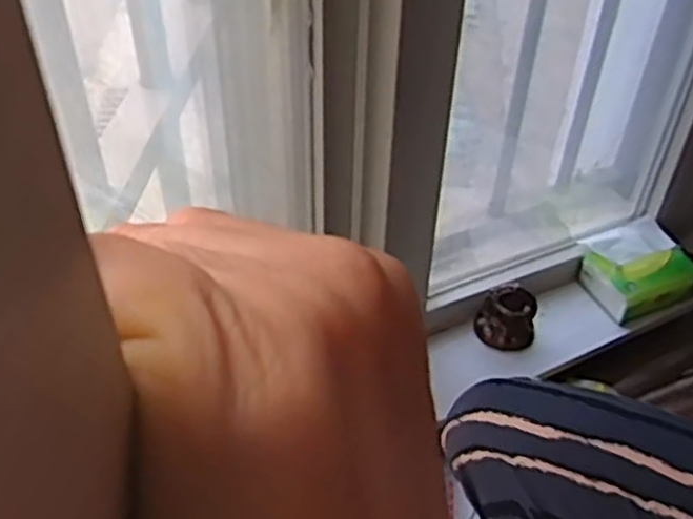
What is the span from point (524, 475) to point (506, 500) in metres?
0.029

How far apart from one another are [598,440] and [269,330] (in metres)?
0.634

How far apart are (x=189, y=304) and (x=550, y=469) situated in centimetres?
63.6

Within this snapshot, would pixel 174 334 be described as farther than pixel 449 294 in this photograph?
No

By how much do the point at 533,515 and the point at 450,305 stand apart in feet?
1.341

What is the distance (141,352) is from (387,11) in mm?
585

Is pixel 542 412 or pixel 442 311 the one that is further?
pixel 442 311

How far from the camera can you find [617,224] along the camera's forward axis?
3.778ft

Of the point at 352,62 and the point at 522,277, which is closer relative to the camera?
the point at 352,62

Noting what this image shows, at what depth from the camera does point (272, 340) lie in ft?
0.293

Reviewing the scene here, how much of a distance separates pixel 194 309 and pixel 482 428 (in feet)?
2.146

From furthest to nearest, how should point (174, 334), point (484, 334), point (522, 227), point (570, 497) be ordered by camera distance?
1. point (522, 227)
2. point (484, 334)
3. point (570, 497)
4. point (174, 334)

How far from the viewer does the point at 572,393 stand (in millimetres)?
716

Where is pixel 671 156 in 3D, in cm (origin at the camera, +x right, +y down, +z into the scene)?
(46.8, -14.9, 114.8)

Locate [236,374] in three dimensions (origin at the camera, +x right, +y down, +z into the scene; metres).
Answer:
(-0.012, 0.012, 0.084)

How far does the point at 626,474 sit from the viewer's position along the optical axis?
648 millimetres

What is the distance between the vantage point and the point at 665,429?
674 mm

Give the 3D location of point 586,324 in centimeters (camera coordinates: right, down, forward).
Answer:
(32.2, 8.7, 106.9)

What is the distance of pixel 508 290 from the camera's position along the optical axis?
1007 mm

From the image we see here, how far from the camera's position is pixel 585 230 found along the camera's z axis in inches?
44.14

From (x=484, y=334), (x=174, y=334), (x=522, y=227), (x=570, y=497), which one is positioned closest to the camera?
(x=174, y=334)

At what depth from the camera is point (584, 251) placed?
109.6 centimetres

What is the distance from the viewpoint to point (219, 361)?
84 millimetres
